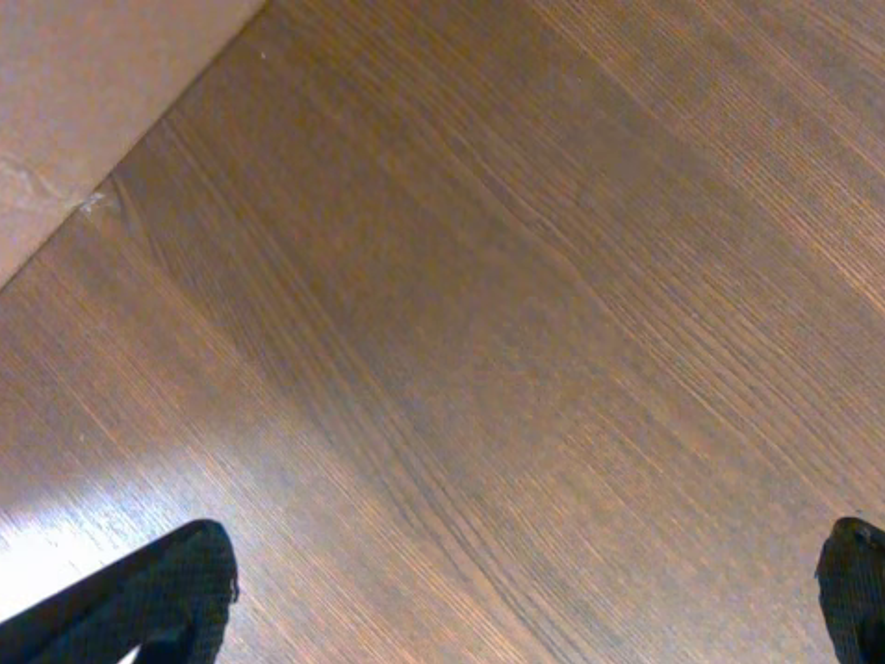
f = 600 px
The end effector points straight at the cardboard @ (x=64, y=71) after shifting 0.261 metres to the left and 0.058 metres up.
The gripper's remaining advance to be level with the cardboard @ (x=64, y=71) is 0.290 metres.
